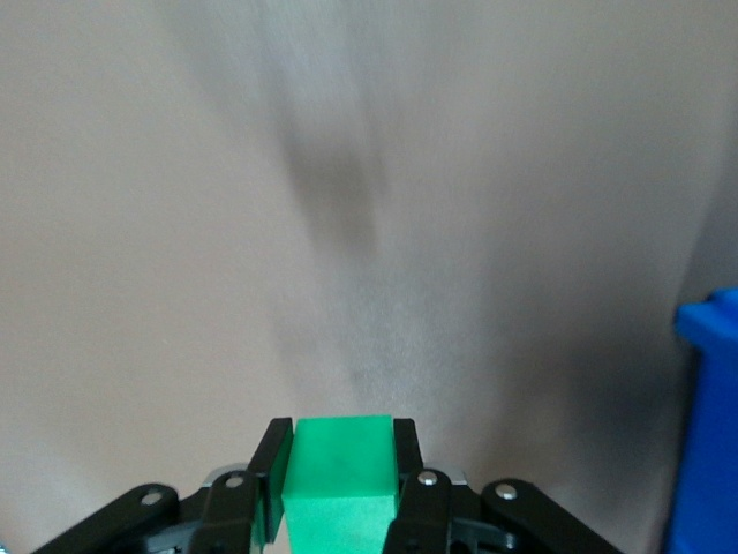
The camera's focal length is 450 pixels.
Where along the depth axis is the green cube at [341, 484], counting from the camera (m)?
It's roughly 0.129 meters from the lens.

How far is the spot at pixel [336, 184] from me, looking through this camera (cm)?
Roughly 23.6 centimeters from the viewpoint.

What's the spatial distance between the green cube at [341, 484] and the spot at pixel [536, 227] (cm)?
Approximately 17.7 centimeters.

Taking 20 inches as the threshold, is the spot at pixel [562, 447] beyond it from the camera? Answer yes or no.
no

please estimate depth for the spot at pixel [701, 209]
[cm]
It's about 24.4 centimeters away.

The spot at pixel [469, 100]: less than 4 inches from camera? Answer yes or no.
no

